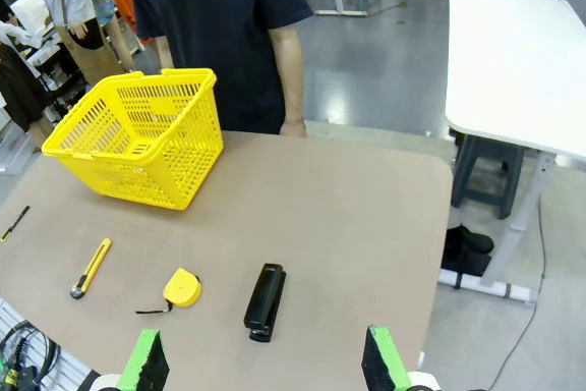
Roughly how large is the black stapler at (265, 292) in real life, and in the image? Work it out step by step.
Actual span: about 11.9 cm
Edge pixels: (254, 340), (273, 264)
Span in the image = sqrt((273 - 254)^2 + (340 - 264)^2) = 78 px
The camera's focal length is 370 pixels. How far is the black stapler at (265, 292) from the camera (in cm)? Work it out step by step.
Depth = focal length * actual span / span in the image = 370 * 11.9 / 78 = 56.4 cm
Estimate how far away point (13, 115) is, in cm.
193.0
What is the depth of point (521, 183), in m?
1.546
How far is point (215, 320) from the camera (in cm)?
57.8
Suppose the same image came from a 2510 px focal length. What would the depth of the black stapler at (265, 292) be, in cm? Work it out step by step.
Depth = focal length * actual span / span in the image = 2510 * 11.9 / 78 = 382.9 cm
